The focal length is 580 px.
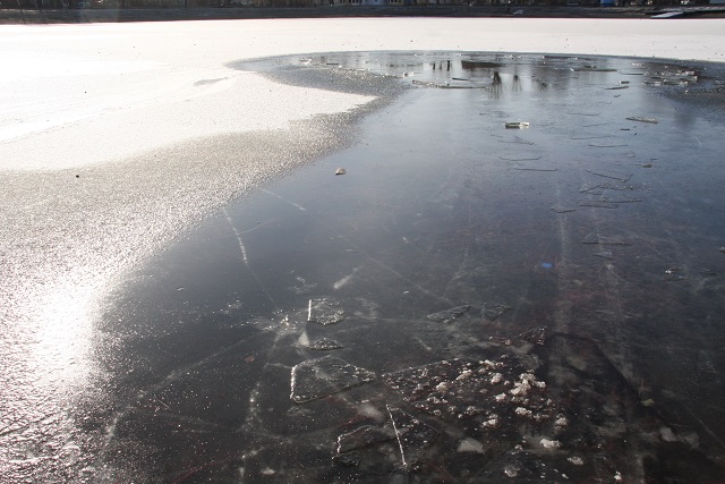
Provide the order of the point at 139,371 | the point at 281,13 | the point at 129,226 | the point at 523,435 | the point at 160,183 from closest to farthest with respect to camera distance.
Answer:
the point at 523,435, the point at 139,371, the point at 129,226, the point at 160,183, the point at 281,13

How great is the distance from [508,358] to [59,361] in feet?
7.26

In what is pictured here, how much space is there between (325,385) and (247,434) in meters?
0.45

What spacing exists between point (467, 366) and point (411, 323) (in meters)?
0.47

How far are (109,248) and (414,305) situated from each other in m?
2.22

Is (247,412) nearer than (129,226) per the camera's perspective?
Yes

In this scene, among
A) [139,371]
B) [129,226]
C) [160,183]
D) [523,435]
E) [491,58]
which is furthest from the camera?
[491,58]

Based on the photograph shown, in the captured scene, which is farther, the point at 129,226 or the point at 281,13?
the point at 281,13

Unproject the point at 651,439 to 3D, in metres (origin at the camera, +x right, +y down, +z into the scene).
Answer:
(1.16, 0.79, 2.33)

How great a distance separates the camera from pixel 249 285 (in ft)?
11.8

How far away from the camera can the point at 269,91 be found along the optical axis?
1087 centimetres

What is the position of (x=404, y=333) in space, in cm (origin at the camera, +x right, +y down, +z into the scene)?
(23, 49, 308)

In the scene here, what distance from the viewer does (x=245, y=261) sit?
3898 millimetres

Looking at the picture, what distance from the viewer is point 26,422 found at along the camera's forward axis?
8.02ft

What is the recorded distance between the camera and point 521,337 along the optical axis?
3039 millimetres

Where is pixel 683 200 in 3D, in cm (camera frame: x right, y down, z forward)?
(273, -36, 491)

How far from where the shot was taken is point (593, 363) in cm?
283

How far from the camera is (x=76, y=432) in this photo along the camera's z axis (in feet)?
7.84

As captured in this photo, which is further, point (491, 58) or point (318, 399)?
point (491, 58)

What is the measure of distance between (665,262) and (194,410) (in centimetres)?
308

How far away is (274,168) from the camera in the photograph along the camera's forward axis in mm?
5992

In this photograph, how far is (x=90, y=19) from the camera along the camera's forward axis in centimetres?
4075

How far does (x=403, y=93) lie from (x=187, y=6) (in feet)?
154
